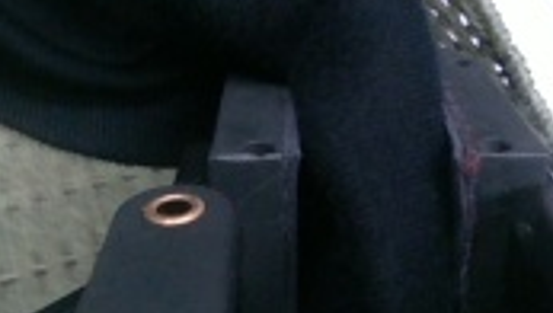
<question>Is the dark cloth @ 362,183 nearer the camera than the spot at 174,305 is? (Y/N)</question>
<answer>N.</answer>
<question>Is the spot at 116,75 more distant from the camera than 8 centimetres? (Y/N)</question>
<answer>Y.</answer>
<question>Range to the spot at 397,305 (centimetres)? No need to be exact.</question>
<answer>Approximately 9 centimetres.</answer>
<question>Please compute the straight-line distance between the dark cloth @ 362,183 and the spot at 343,20. I need it in centimetres. No need to be exact.</question>
<answer>Approximately 2 centimetres.</answer>
<question>From where this photo was taken, how far away is the spot at 266,215 (centimetres)? No need to be exact.</question>
<answer>Approximately 9 centimetres.</answer>
<question>Figure out whether the spot at 39,218 or the spot at 343,20 is nearer the camera.</question>
<answer>The spot at 343,20.</answer>
